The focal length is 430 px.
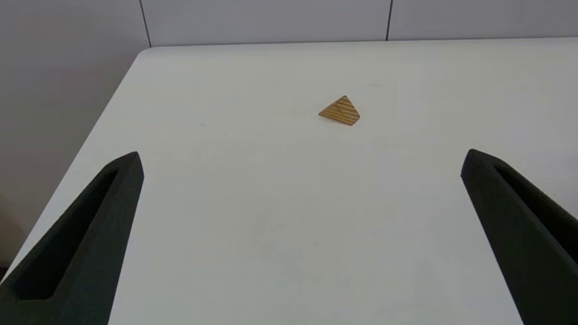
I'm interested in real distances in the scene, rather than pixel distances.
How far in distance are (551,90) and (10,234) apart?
126.6cm

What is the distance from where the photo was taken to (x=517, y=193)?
0.346 feet

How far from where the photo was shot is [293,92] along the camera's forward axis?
59.6 centimetres

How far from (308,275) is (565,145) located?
0.351 metres

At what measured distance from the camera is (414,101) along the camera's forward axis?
1.878ft

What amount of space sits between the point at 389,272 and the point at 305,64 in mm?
398

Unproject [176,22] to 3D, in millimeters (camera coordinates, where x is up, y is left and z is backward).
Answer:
(231, 187, -709)

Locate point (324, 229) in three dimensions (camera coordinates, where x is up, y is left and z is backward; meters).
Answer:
(-0.062, -0.033, -0.392)

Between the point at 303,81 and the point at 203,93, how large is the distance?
0.469ft

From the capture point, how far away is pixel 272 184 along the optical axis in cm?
44.2

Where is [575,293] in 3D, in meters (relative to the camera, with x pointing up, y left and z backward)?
(-0.024, -0.052, -0.077)

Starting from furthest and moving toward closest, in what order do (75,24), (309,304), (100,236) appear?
(75,24), (309,304), (100,236)

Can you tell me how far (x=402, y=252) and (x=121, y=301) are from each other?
9.39 inches

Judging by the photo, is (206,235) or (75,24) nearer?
(206,235)

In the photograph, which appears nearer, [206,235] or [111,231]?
[111,231]

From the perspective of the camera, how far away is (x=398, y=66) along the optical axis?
0.655 m

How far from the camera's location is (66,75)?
76.9 centimetres

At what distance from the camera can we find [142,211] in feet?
1.345

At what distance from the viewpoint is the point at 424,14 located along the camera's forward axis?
70.9 centimetres

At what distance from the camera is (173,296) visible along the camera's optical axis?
33.4cm

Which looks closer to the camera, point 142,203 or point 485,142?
point 142,203

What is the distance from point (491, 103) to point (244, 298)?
424 millimetres

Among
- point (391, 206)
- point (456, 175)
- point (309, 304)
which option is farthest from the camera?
point (456, 175)
